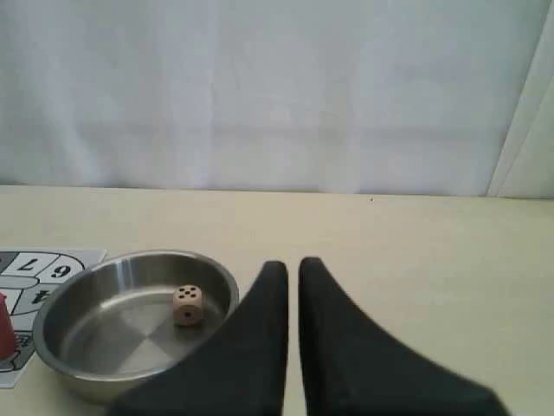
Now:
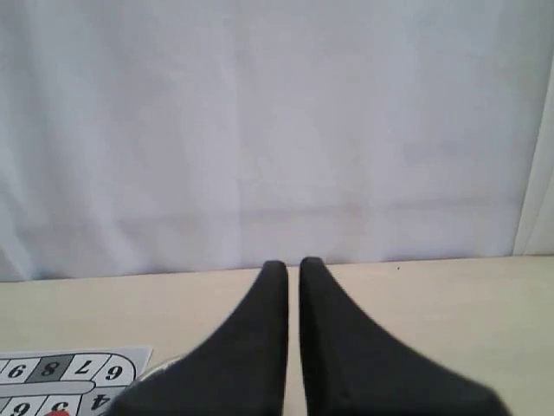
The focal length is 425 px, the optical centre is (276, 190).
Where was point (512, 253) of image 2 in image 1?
[486, 193]
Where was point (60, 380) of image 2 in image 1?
[1, 274]
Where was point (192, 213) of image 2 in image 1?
[160, 124]
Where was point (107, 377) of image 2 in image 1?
[53, 275]
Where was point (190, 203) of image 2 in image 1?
[157, 112]
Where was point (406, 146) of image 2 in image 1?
[393, 68]
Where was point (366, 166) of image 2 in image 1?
[349, 88]
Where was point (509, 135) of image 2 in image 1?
[500, 66]
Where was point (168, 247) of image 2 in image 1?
[132, 160]
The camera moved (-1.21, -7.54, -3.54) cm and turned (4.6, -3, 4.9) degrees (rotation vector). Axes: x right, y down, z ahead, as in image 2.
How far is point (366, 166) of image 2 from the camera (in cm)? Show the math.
Match in image 1: (349, 88)
Lens distortion: small
With the camera's turn undone = (349, 88) rotated by (-4.6, 3, -4.9) degrees = (363, 116)
Shift in y = 116 - 166 = -50 px
Pixels from centre = 116 - 190 = -74 px
Depth = (focal length * move down - pixels from centre * move ahead) / shift = (425 * (-7.54) - (-74) * (-3.54)) / (-50) = (-3204.5 - 261.96) / (-50) = -3466.46 / (-50) = 69.3 cm
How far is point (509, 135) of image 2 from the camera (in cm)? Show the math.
Match in image 1: (500, 66)
Lens distortion: small
With the camera's turn undone = (500, 66) rotated by (-4.6, 3, -4.9) degrees = (514, 80)
Shift in y = 80 - 135 = -55 px
Pixels from centre = 80 - 190 = -110 px
Depth = (focal length * move down - pixels from centre * move ahead) / shift = (425 * (-7.54) - (-110) * (-3.54)) / (-55) = (-3204.5 - 389.4) / (-55) = -3593.9 / (-55) = 65.3 cm
